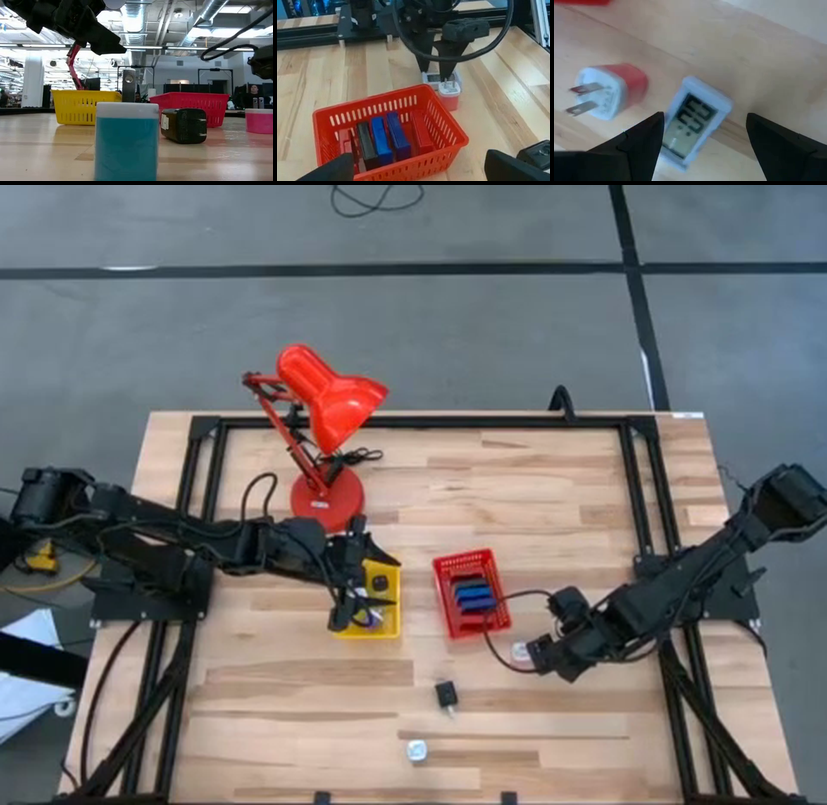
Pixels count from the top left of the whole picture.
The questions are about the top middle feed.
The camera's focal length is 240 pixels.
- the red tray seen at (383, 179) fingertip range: 15 cm.
